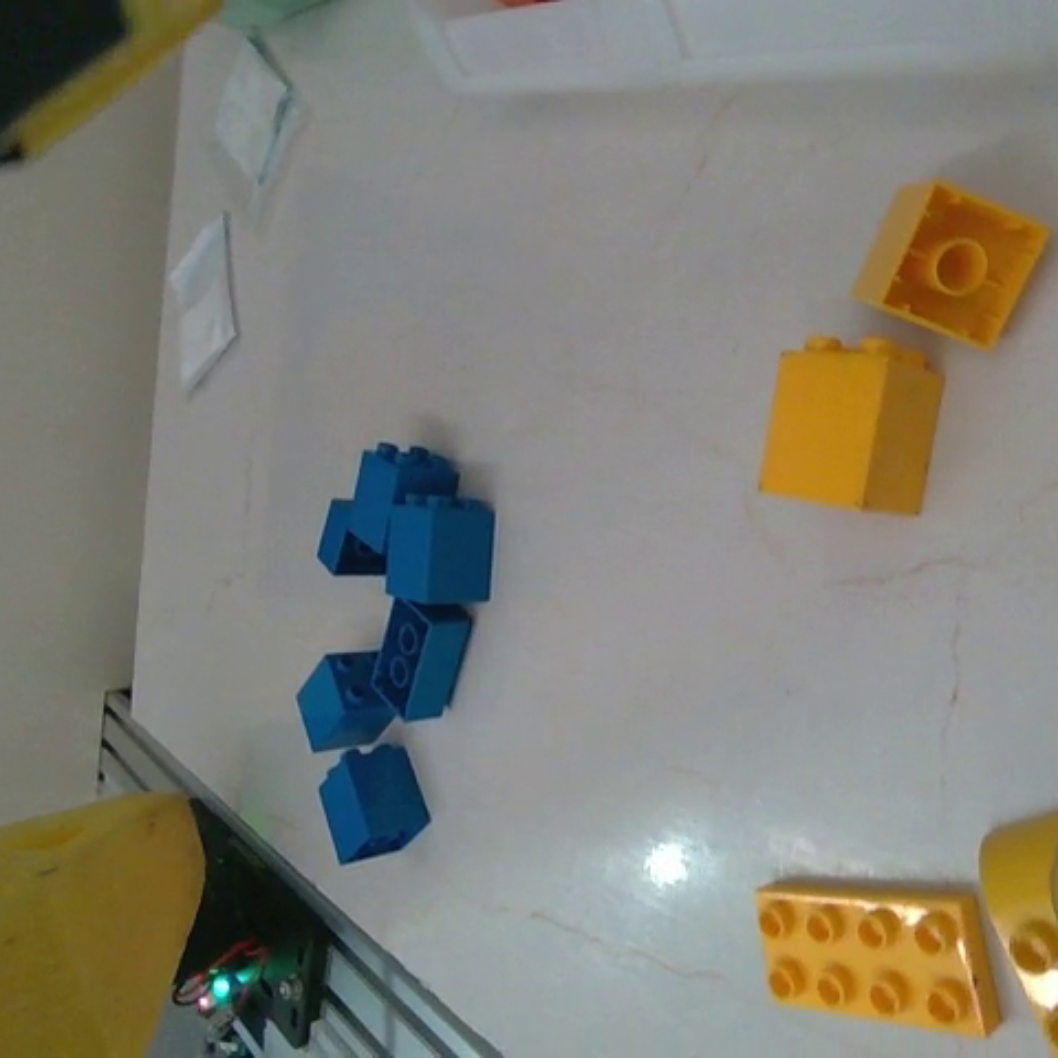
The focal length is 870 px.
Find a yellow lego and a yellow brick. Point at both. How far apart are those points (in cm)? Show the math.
Yellow lego: pixel (951, 263), depth ≈ 21.2 cm
Yellow brick: pixel (851, 430), depth ≈ 21.4 cm
Difference in the image plane ≈ 4.8 cm
Depth difference = 21.4 − 21.2 = 0.2 cm
Total distance = √(difference in the image plane² + depth difference²) = √(4.8² + 0.2²) = 4.8 cm
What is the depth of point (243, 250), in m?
0.567
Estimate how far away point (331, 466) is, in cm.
46.9
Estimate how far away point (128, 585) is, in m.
0.736
